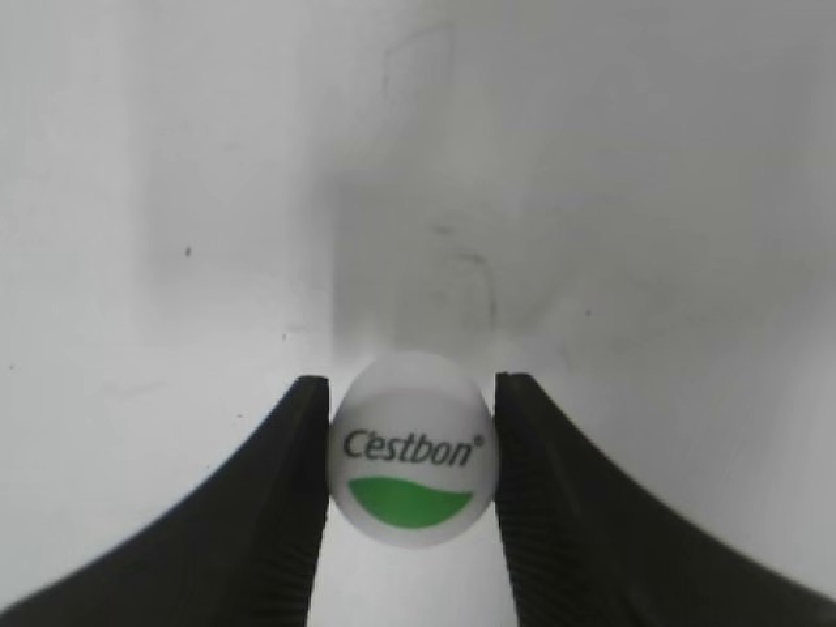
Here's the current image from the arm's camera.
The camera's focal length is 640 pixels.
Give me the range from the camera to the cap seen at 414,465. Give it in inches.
4.3 in
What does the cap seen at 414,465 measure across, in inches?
1.1 in
